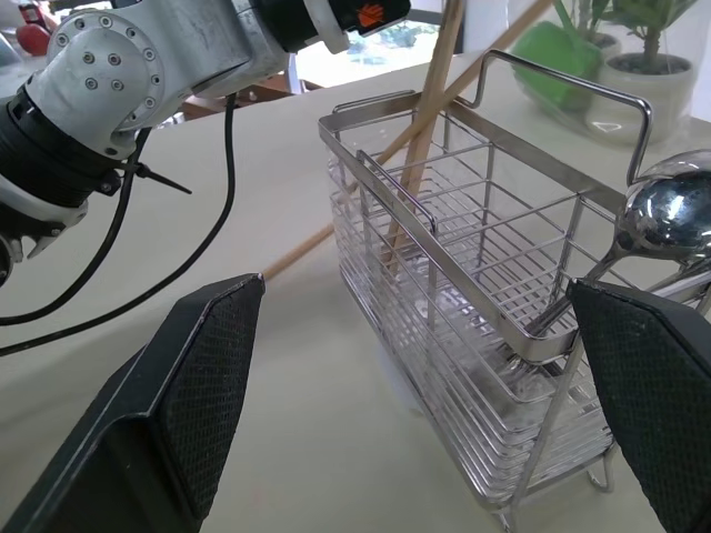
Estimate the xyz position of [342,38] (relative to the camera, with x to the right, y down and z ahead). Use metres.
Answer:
(-0.003, -0.112, 0.214)

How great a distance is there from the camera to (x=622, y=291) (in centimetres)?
8.7

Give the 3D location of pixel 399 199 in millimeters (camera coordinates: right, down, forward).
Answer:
(24, -32, 208)

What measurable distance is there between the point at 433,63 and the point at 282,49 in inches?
3.88

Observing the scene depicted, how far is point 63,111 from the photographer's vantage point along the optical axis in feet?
0.682

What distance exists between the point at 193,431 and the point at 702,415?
74 millimetres

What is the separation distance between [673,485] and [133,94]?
24.3 cm

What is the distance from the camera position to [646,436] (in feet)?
0.239

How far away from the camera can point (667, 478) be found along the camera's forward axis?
2.68 inches

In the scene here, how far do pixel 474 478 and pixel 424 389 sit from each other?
0.188 ft

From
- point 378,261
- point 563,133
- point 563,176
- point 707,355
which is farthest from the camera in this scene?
point 563,133

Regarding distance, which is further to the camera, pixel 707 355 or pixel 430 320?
pixel 430 320

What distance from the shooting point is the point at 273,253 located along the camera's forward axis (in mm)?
396

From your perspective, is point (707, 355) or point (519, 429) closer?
point (707, 355)

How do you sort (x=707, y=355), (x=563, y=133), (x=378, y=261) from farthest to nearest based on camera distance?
(x=563, y=133), (x=378, y=261), (x=707, y=355)

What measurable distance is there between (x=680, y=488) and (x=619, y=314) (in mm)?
30

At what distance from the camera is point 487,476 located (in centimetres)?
20.6

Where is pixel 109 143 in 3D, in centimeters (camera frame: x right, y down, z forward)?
(-12.5, -6.4, 22.5)

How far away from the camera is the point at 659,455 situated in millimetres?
70

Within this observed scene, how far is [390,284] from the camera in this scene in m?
0.263

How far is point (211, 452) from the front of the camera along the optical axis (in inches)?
2.78
